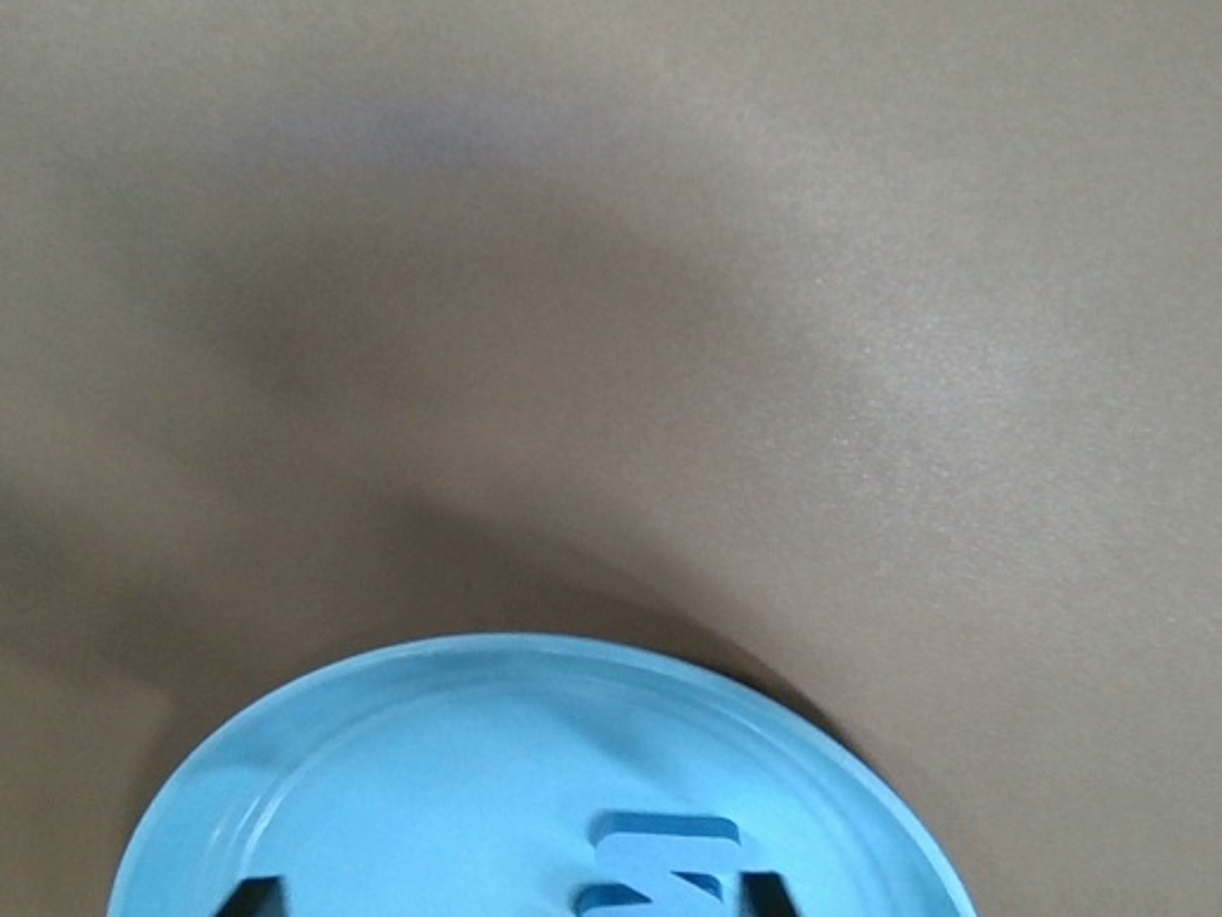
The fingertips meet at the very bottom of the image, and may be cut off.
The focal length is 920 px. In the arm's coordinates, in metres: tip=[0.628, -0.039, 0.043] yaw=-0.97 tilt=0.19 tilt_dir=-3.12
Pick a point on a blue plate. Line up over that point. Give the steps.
Blue plate: pixel (422, 785)
Going straight down, the gripper lands at: (541, 785)
Gap right in the image ≈ -0.027 m
Gap up in the image ≈ -0.001 m
Image right, in the arm's axes = (cos(yaw), sin(yaw)) = (cos(-0.97), sin(-0.97)) = (0.565, -0.825)
Image up, in the arm's axes = (-sin(yaw), cos(yaw)) = (0.825, 0.565)
Move = gap right × image right + gap up × image up = -0.027 × (0.565, -0.825) + (-0.001) × (0.825, 0.565) = (-0.016, 0.022) m
Goal = tip + move = (0.628, -0.039) + (-0.016, 0.022) = (0.612, -0.017) m
Distance to move = √((-0.016)² + 0.022²) = 0.027 m
Lined up before moving (within 0.02 m)? 0.027 ≥ 0.02, so no
